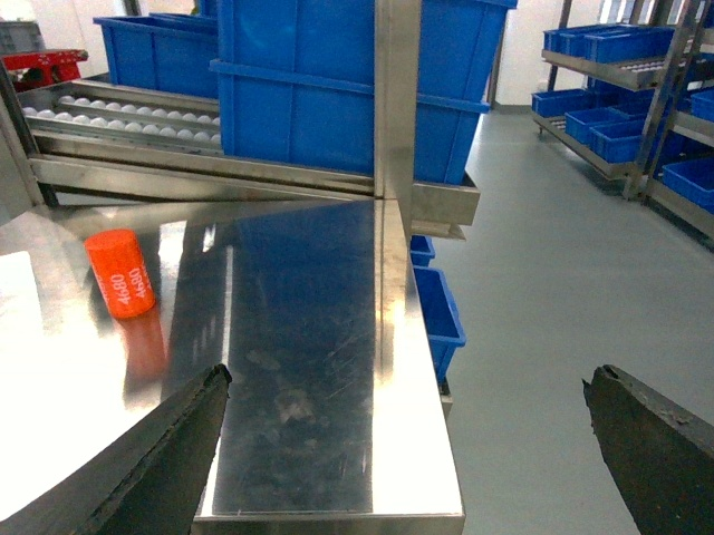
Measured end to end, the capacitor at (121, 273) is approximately 93 mm.
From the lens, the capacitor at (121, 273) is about 450 mm away.
